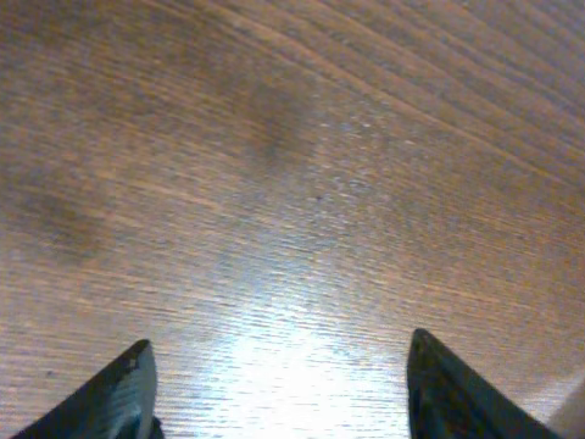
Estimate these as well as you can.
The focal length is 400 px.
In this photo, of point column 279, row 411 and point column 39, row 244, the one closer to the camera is point column 39, row 244.
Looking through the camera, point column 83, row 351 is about 11.7 centimetres away.
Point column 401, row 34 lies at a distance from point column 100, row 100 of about 8.8 centimetres.
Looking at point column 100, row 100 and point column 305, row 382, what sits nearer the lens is point column 100, row 100.
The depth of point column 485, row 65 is 13.2 centimetres.
